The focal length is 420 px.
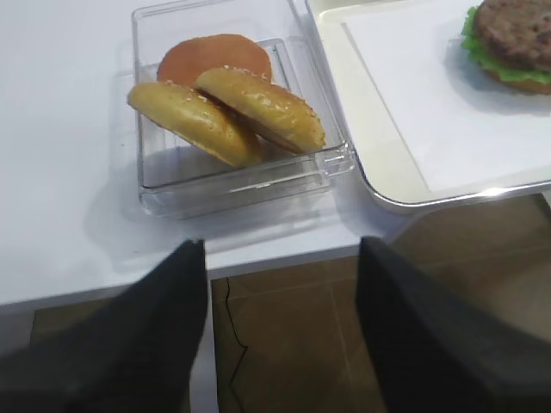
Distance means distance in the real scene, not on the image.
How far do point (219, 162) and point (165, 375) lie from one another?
25.3 cm

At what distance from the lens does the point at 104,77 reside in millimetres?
406

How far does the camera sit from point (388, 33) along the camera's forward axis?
411mm

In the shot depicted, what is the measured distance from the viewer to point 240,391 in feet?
3.256

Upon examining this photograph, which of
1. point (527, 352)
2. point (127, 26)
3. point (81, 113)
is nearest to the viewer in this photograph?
point (527, 352)

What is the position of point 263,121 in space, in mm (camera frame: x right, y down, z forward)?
(-8, -39, 249)

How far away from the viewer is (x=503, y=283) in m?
1.093

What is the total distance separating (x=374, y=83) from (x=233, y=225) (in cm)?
18.3

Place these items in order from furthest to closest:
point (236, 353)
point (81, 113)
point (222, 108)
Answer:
point (236, 353)
point (81, 113)
point (222, 108)

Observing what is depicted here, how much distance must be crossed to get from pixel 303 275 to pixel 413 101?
2.738ft

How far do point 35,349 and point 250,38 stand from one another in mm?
401

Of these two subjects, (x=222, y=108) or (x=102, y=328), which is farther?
(x=222, y=108)

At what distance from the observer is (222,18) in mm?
437

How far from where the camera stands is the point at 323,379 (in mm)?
997

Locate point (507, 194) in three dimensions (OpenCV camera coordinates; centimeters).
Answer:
(16.0, 0.5, 29.4)

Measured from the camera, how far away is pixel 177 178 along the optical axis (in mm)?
327

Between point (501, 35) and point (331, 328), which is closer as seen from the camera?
point (501, 35)

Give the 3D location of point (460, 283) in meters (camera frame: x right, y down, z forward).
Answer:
(0.475, 0.249, 1.098)

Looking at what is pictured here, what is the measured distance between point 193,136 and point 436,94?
22.3 centimetres

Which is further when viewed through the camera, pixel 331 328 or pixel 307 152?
pixel 331 328

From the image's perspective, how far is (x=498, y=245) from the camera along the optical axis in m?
1.146

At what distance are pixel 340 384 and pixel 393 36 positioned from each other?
0.839m

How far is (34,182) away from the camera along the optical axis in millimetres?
342
